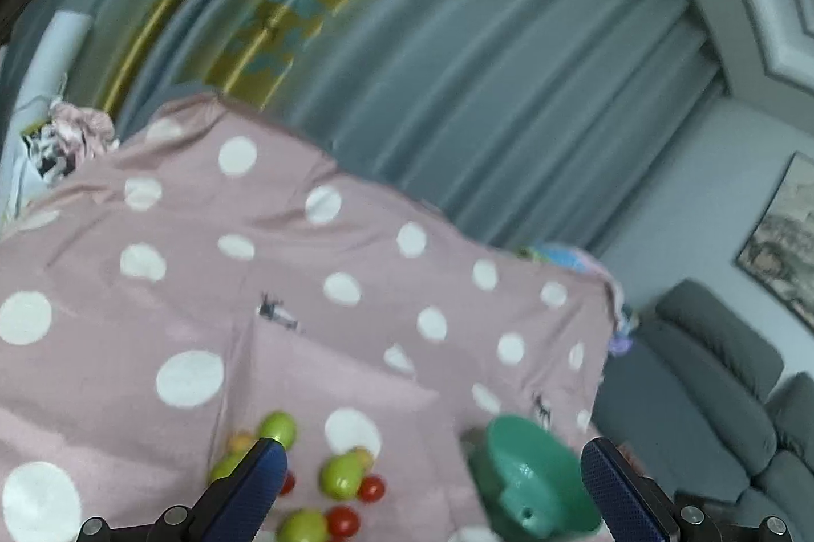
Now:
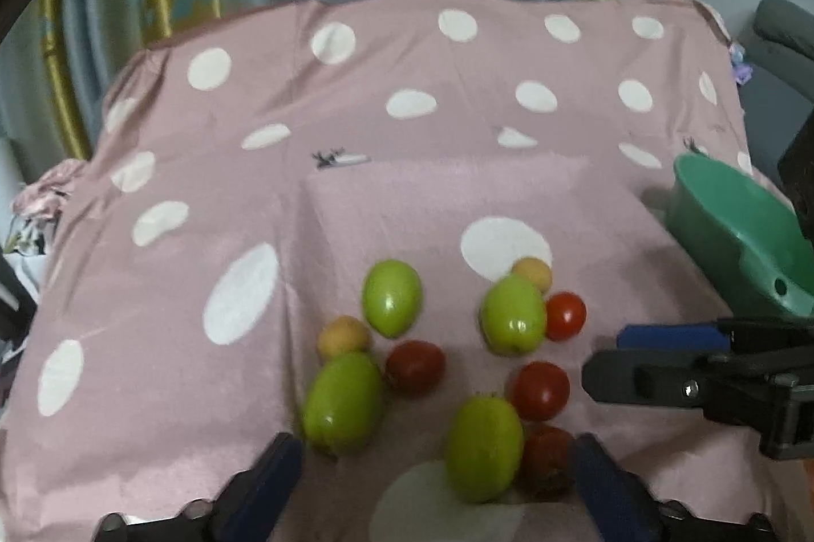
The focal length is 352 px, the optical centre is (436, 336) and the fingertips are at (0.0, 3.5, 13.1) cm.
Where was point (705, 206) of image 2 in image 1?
[495, 455]
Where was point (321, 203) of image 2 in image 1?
[256, 346]
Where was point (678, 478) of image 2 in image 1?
out of view
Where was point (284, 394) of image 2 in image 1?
[205, 458]
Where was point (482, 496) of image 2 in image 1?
out of view
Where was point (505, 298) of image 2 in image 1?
[340, 465]
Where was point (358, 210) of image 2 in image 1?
[276, 364]
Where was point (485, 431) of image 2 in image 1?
[308, 527]
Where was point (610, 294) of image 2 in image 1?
[407, 486]
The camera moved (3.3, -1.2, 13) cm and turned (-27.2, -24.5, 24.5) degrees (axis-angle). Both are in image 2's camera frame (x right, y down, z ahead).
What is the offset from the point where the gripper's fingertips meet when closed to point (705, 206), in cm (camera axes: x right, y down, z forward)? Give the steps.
Same point in image 1: (495, 455)
Lens distortion: too large to triangulate
Depth by eye ≈ 18.0 cm
Right of the camera ≈ 18.8 cm
Down from the camera ≈ -9.1 cm
Offset = (right, down, depth) - fingertips = (18.8, -9.1, 18.0) - (0.0, 3.5, 13.1) = (18.8, -12.6, 4.9) cm
Between the fingers? no
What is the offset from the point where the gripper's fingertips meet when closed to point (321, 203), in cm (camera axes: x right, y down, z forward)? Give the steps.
Same point in image 1: (256, 346)
Lens distortion: too large to triangulate
Depth by eye ≈ 24.5 cm
Right of the camera ≈ -8.8 cm
Down from the camera ≈ -10.2 cm
Offset = (right, down, depth) - fingertips = (-8.8, -10.2, 24.5) - (0.0, 3.5, 13.1) = (-8.8, -13.7, 11.4) cm
Between the fingers? no
